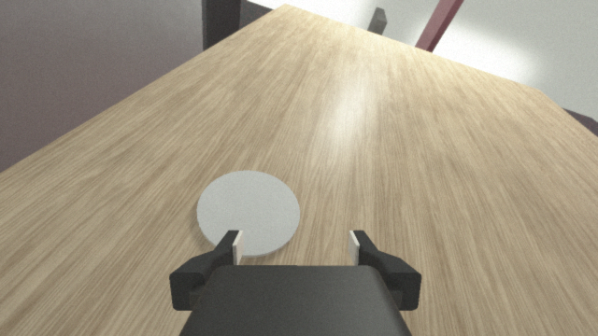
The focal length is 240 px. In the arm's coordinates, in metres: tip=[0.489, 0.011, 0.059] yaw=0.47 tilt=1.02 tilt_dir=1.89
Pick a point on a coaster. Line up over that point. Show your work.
Coaster: at (249, 211)
Going straight down, the gripper lands at: (282, 270)
Offset right in the picture ≈ -0.032 m
Offset up in the picture ≈ 0.049 m
Picture right, in the arm's axes = (cos(yaw), sin(yaw)) = (cos(0.47), sin(0.47)) = (0.892, 0.453)
Picture up, in the arm's axes = (-sin(yaw), cos(yaw)) = (-0.453, 0.892)
Move = offset right × picture right + offset up × picture up = -0.032 × (0.892, 0.453) + 0.049 × (-0.453, 0.892) = (-0.051, 0.029) m
Goal = tip + move = (0.489, 0.011) + (-0.051, 0.029) = (0.438, 0.040) m
Distance to move = √((-0.051)² + 0.029²) = 0.059 m
Already lined up (within 0.02 m)? 0.059 ≥ 0.02, so no
